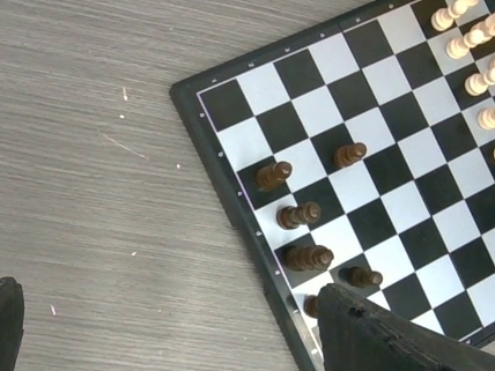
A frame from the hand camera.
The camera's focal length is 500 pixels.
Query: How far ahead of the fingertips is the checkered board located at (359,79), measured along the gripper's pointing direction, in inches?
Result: 10.0
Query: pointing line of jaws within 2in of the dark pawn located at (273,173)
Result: Nope
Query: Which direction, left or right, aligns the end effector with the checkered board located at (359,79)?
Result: right
